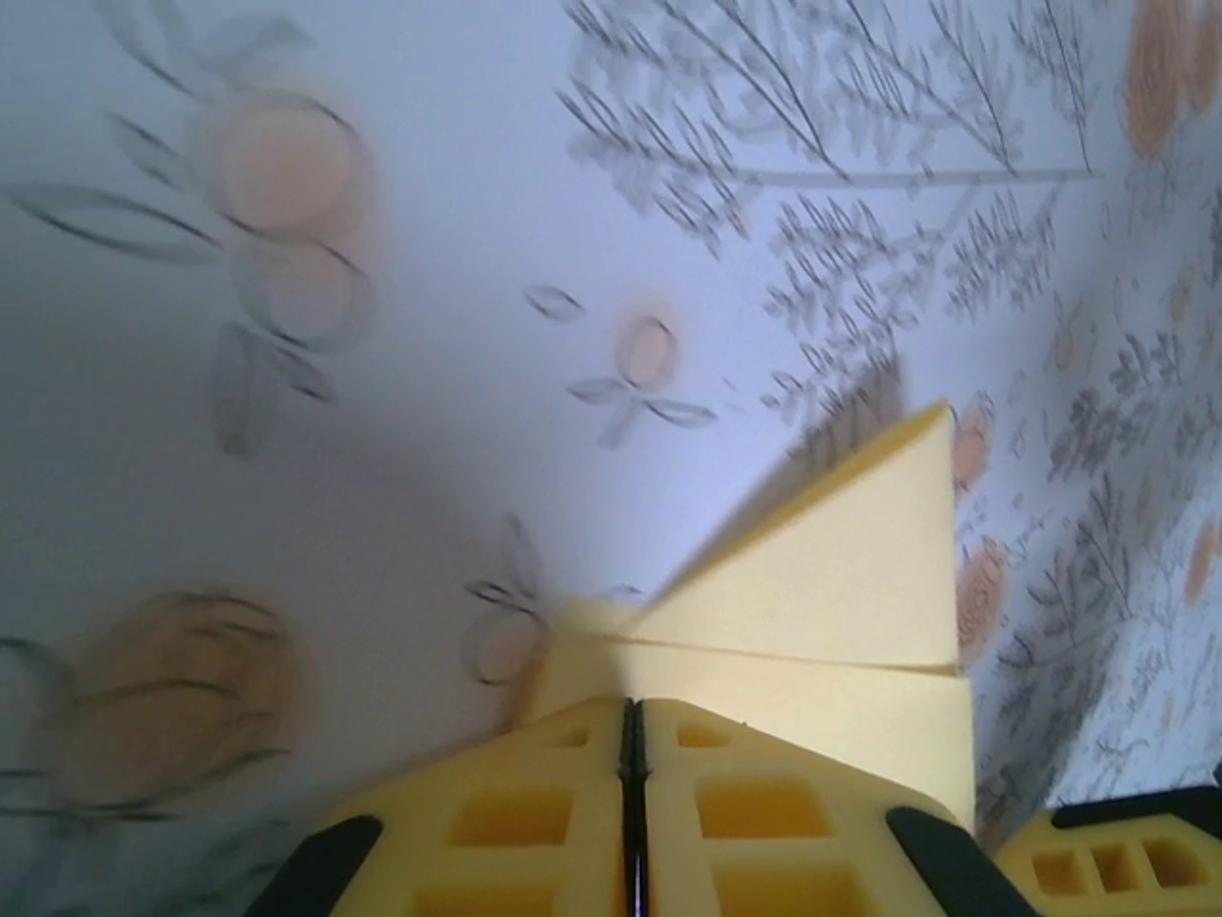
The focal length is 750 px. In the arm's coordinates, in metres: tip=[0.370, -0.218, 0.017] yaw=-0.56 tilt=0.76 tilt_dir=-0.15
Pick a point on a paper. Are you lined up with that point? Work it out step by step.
Paper: pixel (841, 574)
Spot straight below the gripper: (618, 724)
Offset right in the image ≈ 0.045 m
Offset up in the image ≈ 0.011 m
Image right, in the arm's axes = (cos(yaw), sin(yaw)) = (cos(-0.56), sin(-0.56)) = (0.847, -0.531)
Image up, in the arm's axes = (-sin(yaw), cos(yaw)) = (0.531, 0.847)
Move = offset right × image right + offset up × image up = 0.045 × (0.847, -0.531) + 0.011 × (0.531, 0.847) = (0.044, -0.015) m
New position = tip + move = (0.370, -0.218) + (0.044, -0.015) = (0.414, -0.233) m
Distance to move = √(0.044² + (-0.015)²) = 0.046 m
Lined up (within 0.02 m)? 0.046 ≥ 0.02, so no
